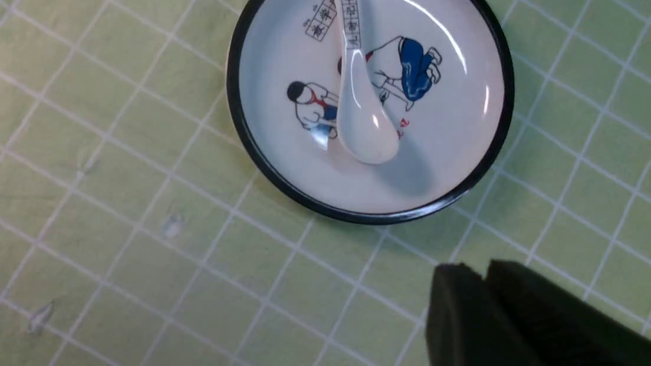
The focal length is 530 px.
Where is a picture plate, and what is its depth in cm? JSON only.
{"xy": [497, 136], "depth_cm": 35.3}
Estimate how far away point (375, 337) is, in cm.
35.1
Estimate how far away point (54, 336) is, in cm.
32.9
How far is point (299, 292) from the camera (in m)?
0.349
